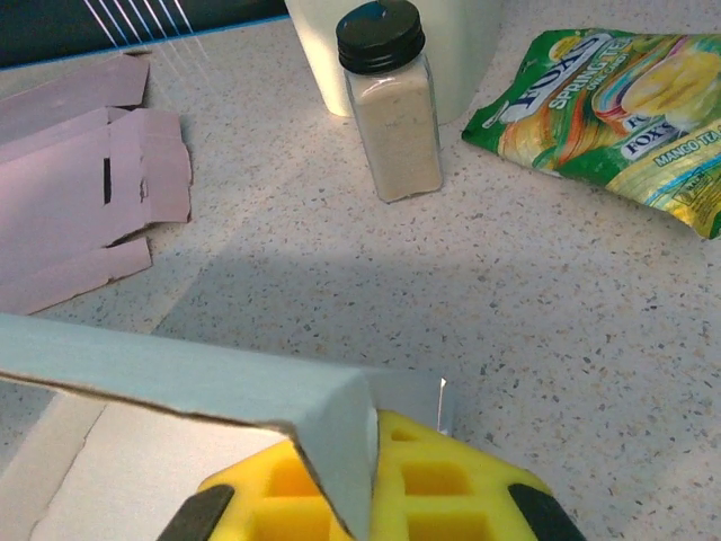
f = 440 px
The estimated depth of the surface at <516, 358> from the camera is 21.4 centimetres.
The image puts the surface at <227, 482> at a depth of 6.4 centimetres.
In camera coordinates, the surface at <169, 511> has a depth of 20.9 centimetres.
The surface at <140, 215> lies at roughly 31.5 centimetres from the camera.
